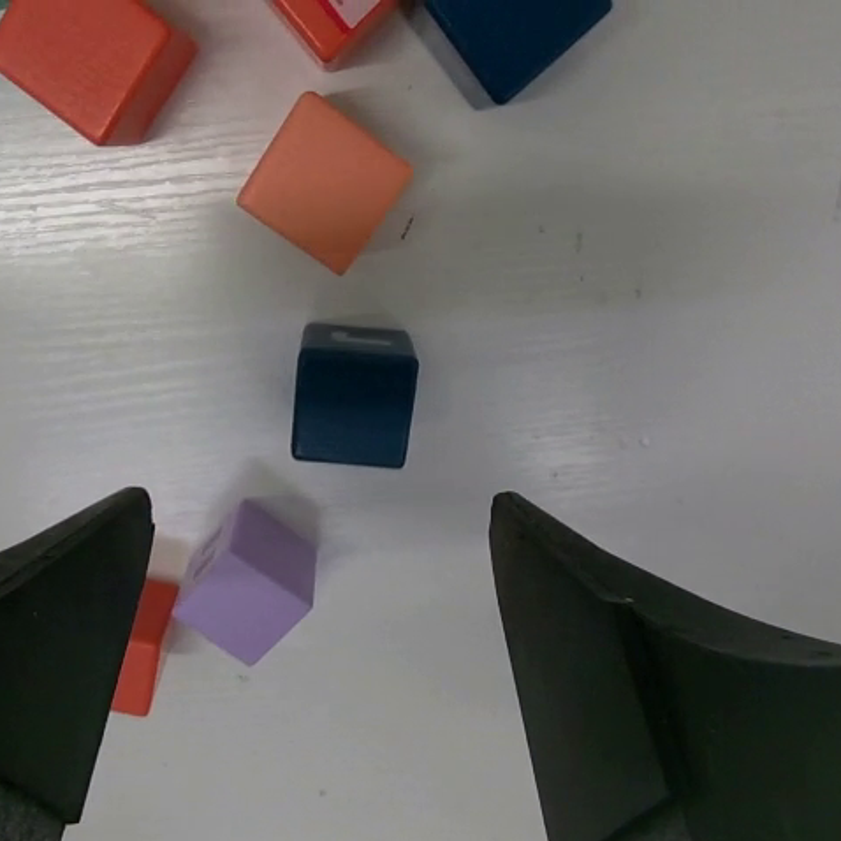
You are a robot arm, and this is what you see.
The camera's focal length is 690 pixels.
Compare the depth of the purple block located at 250,583 and the light orange block located at 326,182; which is closer to the camera?
The light orange block
Ignore everything else; how wide is the light orange block located at 326,182, in millimeters?
30 mm
i need the depth for the dark blue block located at 356,396
Give it in millimeters.
172 mm
Planning a pinch grasp on the dark blue block located at 356,396: how wide is it, in millimeters?
29 mm
